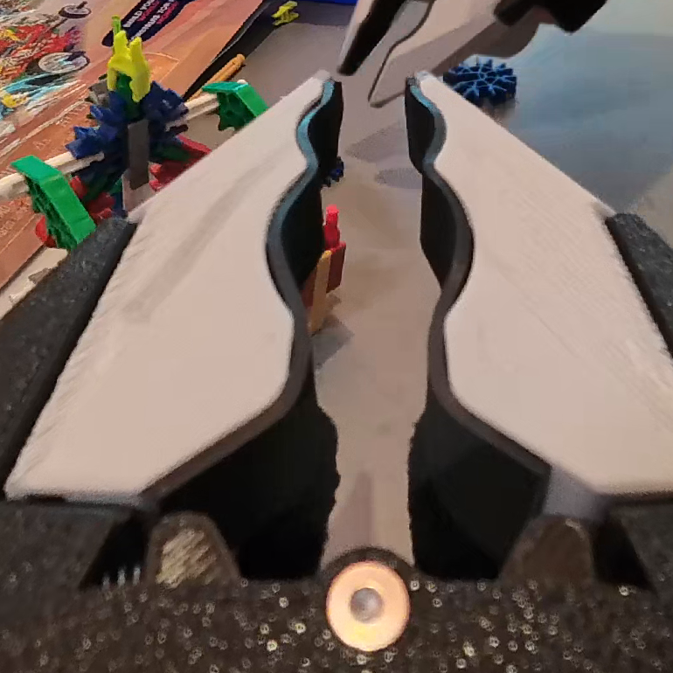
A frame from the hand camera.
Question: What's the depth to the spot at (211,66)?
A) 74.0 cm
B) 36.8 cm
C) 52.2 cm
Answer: B

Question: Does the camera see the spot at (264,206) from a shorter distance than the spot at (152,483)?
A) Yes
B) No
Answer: B

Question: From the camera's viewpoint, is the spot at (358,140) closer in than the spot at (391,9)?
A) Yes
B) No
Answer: B

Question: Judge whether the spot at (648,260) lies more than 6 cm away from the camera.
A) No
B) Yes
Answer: B

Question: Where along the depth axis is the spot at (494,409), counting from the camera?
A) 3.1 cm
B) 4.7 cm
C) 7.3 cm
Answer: C

